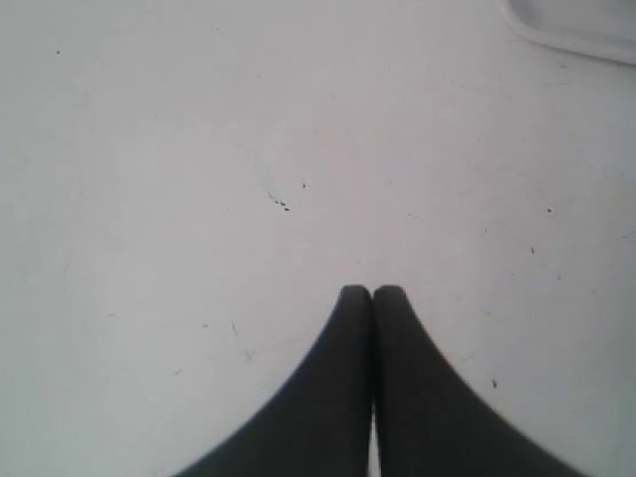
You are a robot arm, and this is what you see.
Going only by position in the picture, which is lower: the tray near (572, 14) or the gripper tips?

the gripper tips

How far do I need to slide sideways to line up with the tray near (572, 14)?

12.3 cm to the right

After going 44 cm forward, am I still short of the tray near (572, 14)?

no

